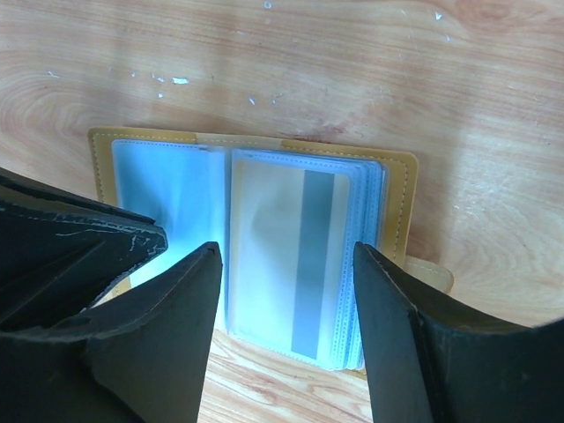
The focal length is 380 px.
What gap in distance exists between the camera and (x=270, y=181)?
0.159 m

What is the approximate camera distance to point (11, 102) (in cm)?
21.8

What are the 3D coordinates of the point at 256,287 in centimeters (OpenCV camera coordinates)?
(-1.2, 3.5, 17.5)

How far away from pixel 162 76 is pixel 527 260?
0.182m

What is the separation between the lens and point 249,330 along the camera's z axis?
7.21 inches

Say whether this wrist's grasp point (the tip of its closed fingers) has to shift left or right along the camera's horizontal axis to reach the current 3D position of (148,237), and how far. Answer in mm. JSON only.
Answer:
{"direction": "left", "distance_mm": 58}

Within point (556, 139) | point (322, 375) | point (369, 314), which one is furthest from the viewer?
point (322, 375)

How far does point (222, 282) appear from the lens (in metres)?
0.184

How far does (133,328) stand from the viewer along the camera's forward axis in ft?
0.231

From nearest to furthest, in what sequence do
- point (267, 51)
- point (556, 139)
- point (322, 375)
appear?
point (556, 139), point (267, 51), point (322, 375)

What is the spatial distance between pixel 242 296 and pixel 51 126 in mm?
146

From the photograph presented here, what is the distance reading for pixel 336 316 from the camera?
0.539 feet

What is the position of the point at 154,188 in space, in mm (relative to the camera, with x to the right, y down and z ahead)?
(-64, -12, 191)

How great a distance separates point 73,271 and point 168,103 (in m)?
0.089

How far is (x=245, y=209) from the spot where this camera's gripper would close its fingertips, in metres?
0.028

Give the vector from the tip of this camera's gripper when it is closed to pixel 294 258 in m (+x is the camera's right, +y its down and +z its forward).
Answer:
(0.010, 0.003, 0.014)

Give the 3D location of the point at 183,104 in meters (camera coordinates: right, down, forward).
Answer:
(-0.048, -0.052, 0.183)

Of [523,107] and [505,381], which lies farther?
[523,107]

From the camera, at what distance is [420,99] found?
149 mm

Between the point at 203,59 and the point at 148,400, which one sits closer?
the point at 148,400

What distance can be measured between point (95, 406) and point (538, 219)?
0.521ft

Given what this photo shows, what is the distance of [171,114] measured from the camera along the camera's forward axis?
0.186 meters

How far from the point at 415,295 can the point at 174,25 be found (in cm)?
15.9

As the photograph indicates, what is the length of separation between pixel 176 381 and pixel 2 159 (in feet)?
0.700

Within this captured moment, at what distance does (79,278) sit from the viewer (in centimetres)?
15.7

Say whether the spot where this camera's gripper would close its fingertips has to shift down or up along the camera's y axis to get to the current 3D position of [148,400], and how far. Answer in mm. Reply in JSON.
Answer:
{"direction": "down", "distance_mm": 20}

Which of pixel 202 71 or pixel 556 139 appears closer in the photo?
pixel 556 139
